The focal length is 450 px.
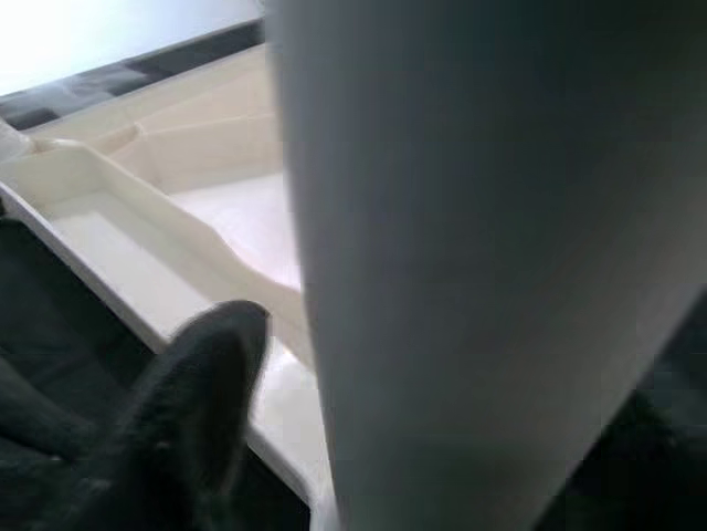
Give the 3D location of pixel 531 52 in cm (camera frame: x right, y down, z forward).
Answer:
(1.4, -1.7, 3.6)

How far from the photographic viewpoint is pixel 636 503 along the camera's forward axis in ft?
0.204

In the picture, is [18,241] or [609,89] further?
[18,241]

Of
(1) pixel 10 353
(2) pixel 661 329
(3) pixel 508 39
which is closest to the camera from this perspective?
(3) pixel 508 39

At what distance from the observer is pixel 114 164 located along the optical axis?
0.882 ft

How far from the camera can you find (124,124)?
329mm

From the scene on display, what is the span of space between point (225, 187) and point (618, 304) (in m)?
0.267

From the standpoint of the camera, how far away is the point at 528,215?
1.72 inches

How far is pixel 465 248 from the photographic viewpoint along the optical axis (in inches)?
1.85

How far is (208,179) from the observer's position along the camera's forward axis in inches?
11.57

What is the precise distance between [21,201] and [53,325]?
7.3 centimetres

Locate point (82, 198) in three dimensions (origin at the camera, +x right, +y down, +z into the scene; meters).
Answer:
(-0.173, -0.039, 0.283)

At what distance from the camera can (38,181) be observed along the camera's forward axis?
0.271 meters

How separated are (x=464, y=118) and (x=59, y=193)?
12.16 inches

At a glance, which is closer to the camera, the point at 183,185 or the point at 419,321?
the point at 419,321

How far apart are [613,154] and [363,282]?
0.031m

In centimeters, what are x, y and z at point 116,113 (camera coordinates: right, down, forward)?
(-17.5, -10.7, 32.7)

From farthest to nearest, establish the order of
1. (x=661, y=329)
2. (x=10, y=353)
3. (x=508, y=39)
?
(x=10, y=353) > (x=661, y=329) > (x=508, y=39)

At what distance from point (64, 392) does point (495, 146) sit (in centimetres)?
22.9

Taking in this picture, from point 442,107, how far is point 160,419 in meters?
0.054

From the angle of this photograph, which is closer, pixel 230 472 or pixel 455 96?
pixel 455 96

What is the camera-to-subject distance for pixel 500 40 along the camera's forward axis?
3.6cm

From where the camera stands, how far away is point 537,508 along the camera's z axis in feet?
0.222
